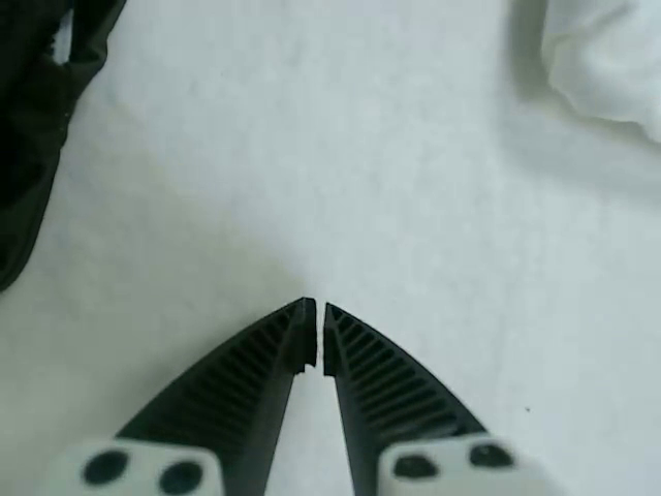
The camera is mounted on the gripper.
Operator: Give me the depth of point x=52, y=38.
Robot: 11.9cm.
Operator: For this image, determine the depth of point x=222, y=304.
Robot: 12.8cm.
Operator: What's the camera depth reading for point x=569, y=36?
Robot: 12.6cm.
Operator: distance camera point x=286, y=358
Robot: 10.8cm.
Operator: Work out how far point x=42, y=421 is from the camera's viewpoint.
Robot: 12.0cm.
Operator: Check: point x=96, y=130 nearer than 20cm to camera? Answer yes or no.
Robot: Yes.
